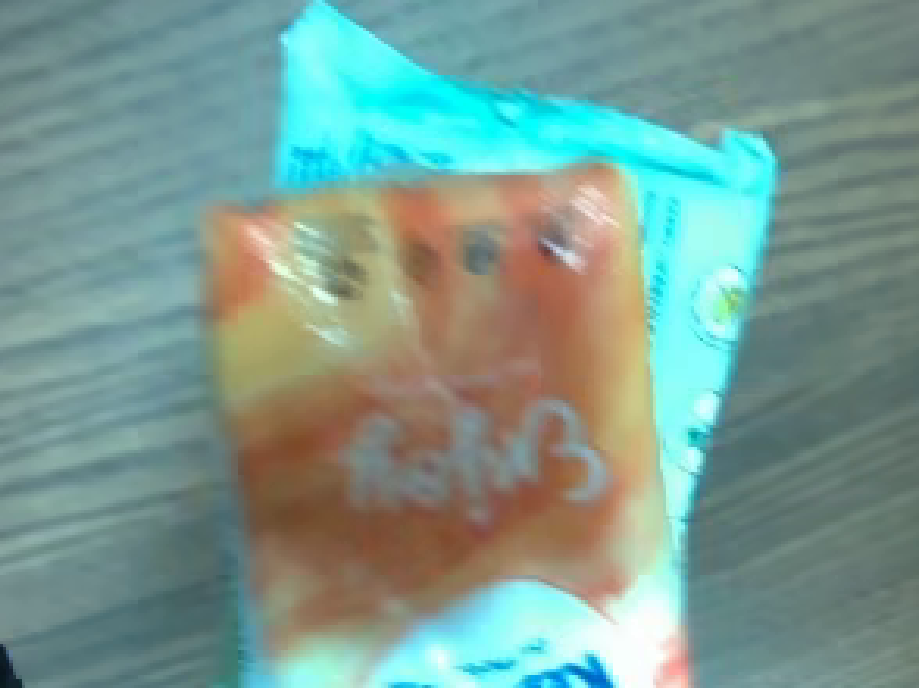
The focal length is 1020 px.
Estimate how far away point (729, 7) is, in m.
0.259
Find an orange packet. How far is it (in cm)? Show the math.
Position in the image: (423, 308)
Edges: (246, 512), (658, 461)
Size in pixels = sqrt((658 - 246)**2 + (512 - 461)**2) = 415 px
Physical size ~ 4.9 cm
Distance from the camera = focal length * physical size / size in pixels = 1020 * 4.9 / 415 = 12.0 cm
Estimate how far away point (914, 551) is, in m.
0.272
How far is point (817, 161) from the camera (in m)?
0.264
